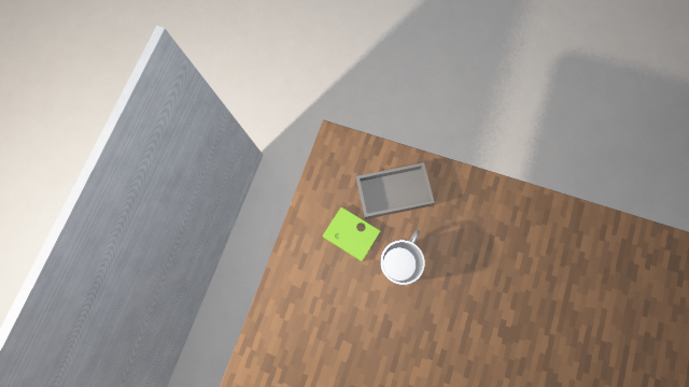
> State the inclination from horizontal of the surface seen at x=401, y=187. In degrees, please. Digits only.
0
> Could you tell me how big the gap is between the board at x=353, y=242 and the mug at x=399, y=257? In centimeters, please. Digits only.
3.4
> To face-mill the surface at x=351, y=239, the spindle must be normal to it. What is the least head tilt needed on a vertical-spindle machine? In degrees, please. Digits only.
0
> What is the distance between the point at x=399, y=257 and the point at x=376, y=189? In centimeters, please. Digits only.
17.0
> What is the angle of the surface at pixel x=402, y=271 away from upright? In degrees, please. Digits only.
90
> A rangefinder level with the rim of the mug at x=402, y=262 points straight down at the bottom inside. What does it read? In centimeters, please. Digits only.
7.6
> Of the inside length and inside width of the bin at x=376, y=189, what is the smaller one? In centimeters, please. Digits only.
8.7
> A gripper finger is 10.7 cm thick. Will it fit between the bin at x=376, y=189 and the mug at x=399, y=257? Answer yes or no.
no
